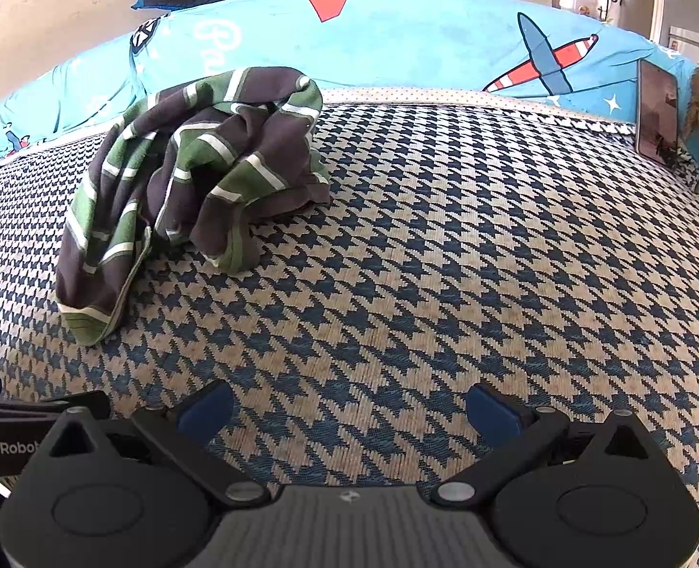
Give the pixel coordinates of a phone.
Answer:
(656,110)

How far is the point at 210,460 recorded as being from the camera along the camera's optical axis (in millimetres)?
63

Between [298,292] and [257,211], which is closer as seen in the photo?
[298,292]

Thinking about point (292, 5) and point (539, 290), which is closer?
point (539, 290)

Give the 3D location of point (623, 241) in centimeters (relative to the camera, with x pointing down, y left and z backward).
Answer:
(-3.7, -21.8, -22.5)

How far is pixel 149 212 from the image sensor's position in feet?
0.751

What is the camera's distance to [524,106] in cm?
39.9

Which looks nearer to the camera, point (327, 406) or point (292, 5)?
point (327, 406)

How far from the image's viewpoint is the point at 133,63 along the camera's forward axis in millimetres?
457

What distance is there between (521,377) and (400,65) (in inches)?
17.27

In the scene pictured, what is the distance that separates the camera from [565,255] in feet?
0.718

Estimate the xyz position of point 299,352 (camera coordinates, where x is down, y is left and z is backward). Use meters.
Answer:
(0.036, 0.026, -0.185)

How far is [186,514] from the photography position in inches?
1.75

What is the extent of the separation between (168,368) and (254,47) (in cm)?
48.0

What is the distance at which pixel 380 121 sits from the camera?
383 mm

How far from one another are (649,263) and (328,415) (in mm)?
257

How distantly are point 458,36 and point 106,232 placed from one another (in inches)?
18.70

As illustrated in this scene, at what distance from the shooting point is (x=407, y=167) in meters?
0.307

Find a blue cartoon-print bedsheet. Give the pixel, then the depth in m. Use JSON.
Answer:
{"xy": [419, 47], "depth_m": 0.410}
